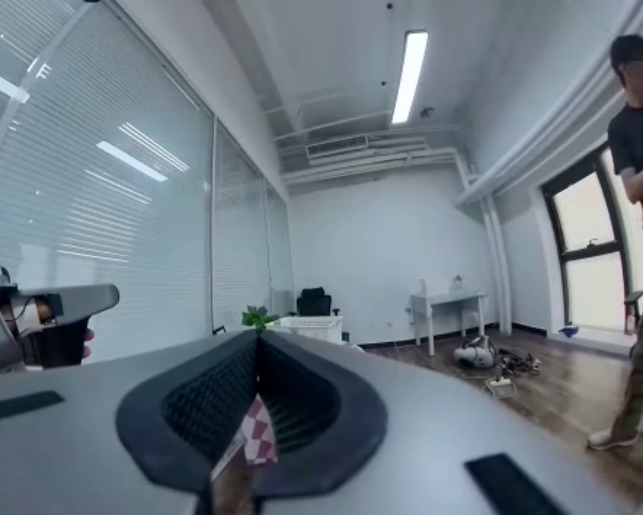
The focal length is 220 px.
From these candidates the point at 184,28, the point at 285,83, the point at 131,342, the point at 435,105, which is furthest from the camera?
the point at 435,105

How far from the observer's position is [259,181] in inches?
91.06

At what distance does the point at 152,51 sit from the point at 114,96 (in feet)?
1.629

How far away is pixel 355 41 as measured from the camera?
1792mm

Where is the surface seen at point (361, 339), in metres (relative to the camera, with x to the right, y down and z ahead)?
(0.650, 1.288, 3.502)

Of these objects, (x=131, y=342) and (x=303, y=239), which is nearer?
(x=131, y=342)

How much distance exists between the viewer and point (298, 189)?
3.850 metres

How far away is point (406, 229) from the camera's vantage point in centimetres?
362.2

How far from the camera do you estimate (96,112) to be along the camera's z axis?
435 millimetres

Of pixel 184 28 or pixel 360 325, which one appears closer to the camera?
pixel 184 28

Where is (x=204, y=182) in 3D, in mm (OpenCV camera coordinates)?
(-726, -468, 1193)

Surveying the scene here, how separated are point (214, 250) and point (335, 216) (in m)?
2.744

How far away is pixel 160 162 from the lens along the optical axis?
81.6 centimetres

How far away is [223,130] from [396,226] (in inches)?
118.18

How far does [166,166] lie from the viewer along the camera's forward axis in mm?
860

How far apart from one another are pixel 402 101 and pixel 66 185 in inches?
112.35

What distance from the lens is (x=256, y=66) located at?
1.947 metres

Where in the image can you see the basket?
[314,323]
